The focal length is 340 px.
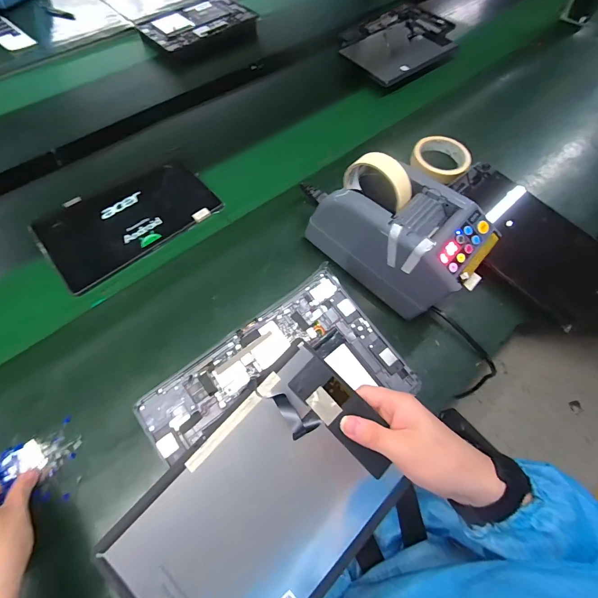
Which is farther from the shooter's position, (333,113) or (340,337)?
(333,113)

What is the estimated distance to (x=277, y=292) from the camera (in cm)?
49.1

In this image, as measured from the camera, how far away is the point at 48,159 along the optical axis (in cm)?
57.9

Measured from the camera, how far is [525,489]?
0.308 m

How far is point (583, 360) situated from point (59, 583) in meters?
1.458

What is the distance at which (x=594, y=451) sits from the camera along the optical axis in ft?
3.528

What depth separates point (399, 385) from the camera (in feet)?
1.262

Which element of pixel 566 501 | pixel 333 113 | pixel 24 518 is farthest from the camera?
pixel 333 113

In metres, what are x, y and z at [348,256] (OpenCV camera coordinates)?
(0.068, -0.062, 0.464)

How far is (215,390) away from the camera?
36.7 cm

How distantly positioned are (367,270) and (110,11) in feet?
3.333

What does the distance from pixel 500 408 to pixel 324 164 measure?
997 millimetres

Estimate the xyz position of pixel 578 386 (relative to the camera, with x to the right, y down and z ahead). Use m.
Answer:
(0.914, 0.277, 1.150)

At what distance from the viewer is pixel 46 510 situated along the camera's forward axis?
1.230 feet

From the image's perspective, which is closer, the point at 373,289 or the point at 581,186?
the point at 373,289

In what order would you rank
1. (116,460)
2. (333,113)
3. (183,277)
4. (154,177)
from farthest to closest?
(333,113) → (154,177) → (183,277) → (116,460)

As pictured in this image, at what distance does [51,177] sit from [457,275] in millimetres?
664

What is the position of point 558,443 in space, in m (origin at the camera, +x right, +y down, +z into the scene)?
(0.783, 0.429, 1.080)

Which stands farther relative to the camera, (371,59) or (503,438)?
(503,438)

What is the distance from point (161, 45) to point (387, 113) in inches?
20.57

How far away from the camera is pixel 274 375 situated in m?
0.334

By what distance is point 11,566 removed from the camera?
0.997 feet

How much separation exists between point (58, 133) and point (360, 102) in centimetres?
67.4
